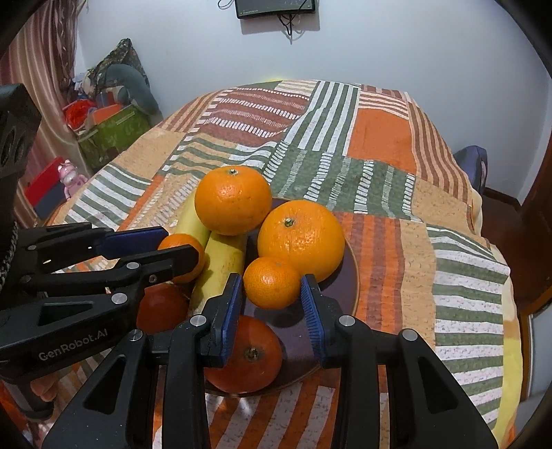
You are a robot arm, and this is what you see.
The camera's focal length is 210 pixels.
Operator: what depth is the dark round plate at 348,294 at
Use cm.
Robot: It's 14.5 centimeters away.
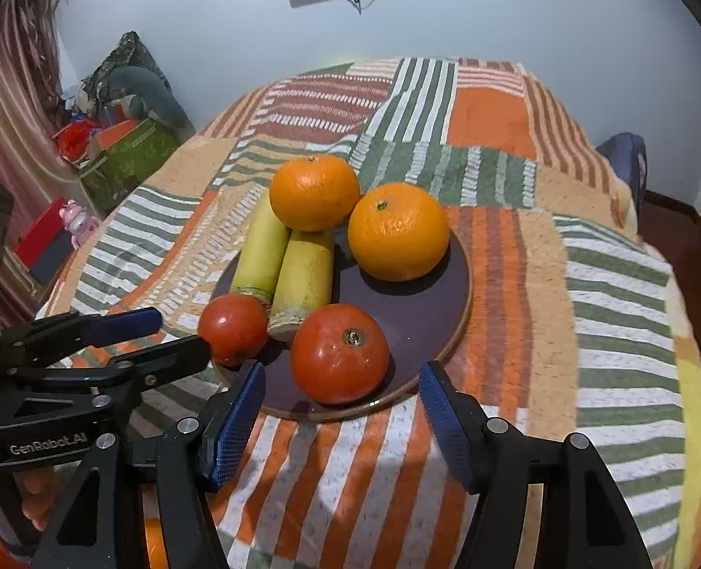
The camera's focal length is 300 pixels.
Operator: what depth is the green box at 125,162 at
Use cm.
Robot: It's 102.2 centimeters away.
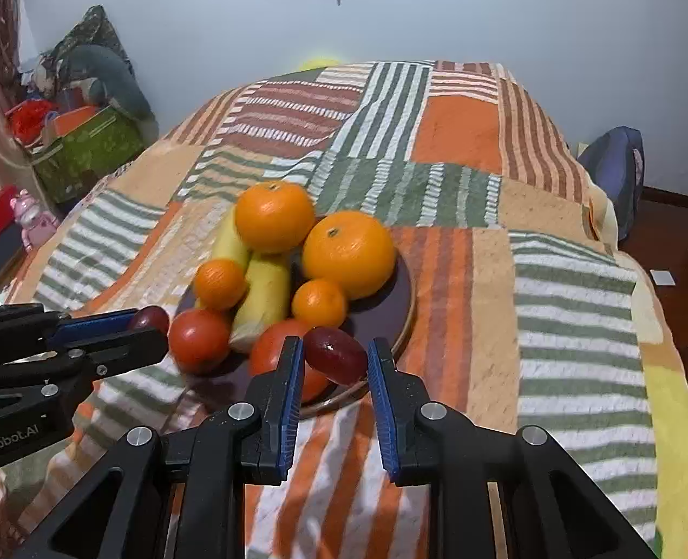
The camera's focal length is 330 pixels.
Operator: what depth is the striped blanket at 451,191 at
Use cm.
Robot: It's 35.9 centimeters away.
